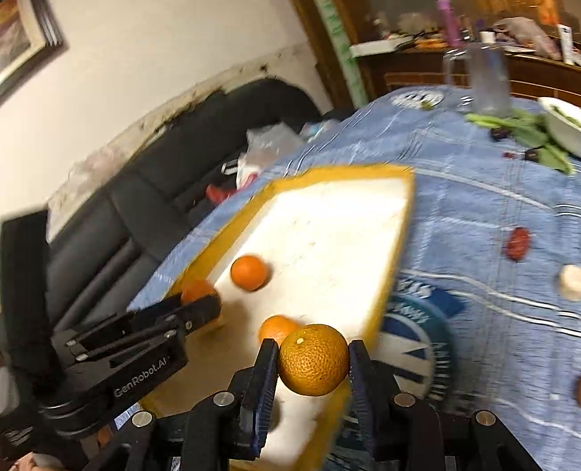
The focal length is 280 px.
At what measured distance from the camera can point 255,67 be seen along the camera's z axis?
4.274 ft

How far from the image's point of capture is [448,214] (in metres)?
0.235

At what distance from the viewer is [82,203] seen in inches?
32.41

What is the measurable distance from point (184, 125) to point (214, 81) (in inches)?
14.58

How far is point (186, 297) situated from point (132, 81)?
1.213m

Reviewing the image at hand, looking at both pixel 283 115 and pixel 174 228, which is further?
pixel 283 115

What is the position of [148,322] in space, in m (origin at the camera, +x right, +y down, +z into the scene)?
(-0.107, 0.061, 0.178)

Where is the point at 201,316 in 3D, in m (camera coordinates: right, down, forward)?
(-0.060, 0.052, 0.169)

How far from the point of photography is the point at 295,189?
34.1 centimetres

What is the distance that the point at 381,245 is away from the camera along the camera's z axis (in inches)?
9.50

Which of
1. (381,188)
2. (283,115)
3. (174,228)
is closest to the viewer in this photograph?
(381,188)

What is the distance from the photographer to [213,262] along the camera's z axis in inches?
11.22

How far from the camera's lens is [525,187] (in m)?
0.212

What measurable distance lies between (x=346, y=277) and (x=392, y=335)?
69mm

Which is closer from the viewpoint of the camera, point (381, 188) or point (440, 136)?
point (381, 188)

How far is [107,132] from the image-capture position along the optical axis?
91.6cm

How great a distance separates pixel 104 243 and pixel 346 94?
144.3 cm

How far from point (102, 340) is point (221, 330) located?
11.0 cm

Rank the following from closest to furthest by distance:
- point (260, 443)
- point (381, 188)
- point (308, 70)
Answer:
1. point (260, 443)
2. point (381, 188)
3. point (308, 70)

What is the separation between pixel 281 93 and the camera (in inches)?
46.95

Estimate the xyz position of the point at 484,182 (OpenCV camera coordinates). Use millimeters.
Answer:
(201, -64, 234)

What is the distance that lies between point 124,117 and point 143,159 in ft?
0.923
